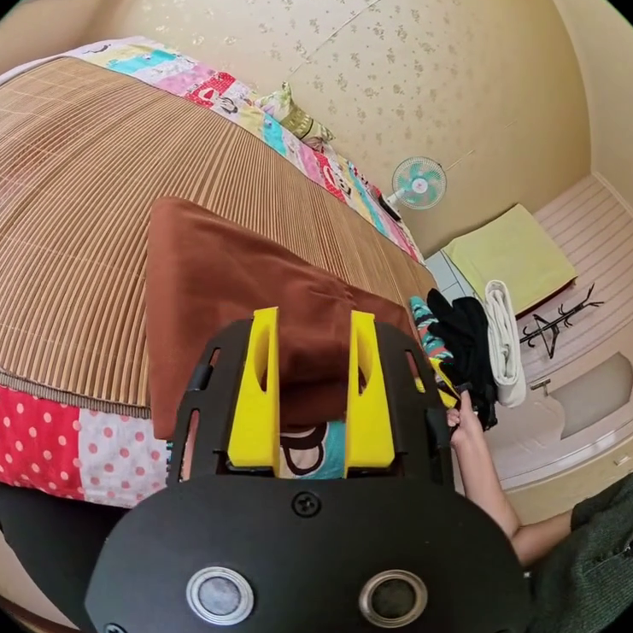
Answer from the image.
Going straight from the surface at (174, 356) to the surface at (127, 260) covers 16.6 centimetres.
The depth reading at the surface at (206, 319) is 24.9 centimetres.
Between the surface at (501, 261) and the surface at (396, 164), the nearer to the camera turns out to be the surface at (396, 164).
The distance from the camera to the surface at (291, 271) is 40.3 centimetres.
